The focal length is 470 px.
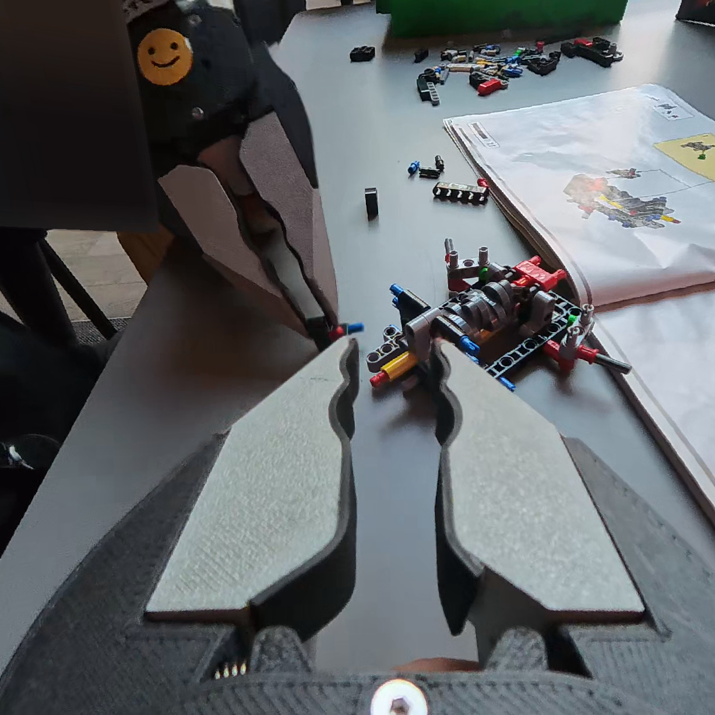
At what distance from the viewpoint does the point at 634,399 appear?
0.198 metres

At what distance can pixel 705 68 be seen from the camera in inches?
16.88

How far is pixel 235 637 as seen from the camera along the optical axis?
0.061 metres

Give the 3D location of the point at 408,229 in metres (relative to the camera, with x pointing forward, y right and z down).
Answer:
(0.320, 0.037, -0.085)

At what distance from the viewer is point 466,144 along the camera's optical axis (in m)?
0.380

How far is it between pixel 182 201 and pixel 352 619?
0.198m

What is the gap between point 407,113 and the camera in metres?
0.449

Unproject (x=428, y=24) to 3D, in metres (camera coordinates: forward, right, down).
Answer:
(0.585, 0.090, -0.397)

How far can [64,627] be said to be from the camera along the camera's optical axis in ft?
0.205

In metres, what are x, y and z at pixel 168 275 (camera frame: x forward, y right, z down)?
(0.325, -0.121, -0.052)

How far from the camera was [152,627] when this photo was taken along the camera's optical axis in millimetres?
62

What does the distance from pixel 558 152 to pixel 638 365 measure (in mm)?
214

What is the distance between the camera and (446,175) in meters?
0.362

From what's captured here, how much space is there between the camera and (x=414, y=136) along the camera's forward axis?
416 mm
